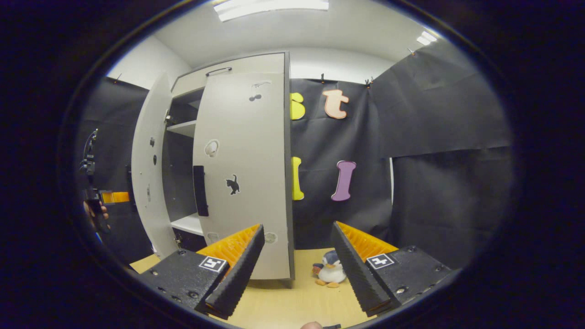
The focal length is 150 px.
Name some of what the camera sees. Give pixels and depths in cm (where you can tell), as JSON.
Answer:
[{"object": "small penguin plush", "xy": [330, 271], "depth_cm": 45.2}, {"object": "light wooden table", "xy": [283, 301]}]

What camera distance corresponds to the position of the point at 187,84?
399 millimetres

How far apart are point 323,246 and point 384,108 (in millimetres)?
1189

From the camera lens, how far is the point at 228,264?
0.222ft

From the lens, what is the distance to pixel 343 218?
92.0 centimetres

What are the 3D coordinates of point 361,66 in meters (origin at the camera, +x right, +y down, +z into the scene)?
(0.720, -1.208, 1.043)

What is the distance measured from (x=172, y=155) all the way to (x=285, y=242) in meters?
0.59

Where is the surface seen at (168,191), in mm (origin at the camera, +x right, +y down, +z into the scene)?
(-509, 109, 433)

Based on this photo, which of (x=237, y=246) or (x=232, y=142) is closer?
(x=237, y=246)

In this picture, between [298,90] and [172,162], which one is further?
[298,90]

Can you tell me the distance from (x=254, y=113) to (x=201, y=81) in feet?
1.10

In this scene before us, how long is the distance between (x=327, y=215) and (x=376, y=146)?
634mm

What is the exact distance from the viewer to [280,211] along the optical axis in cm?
39.5

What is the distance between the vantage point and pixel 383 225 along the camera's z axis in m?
0.84

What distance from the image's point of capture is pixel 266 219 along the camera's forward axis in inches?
15.42

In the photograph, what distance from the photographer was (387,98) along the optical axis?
702mm

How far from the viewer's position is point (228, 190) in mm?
378
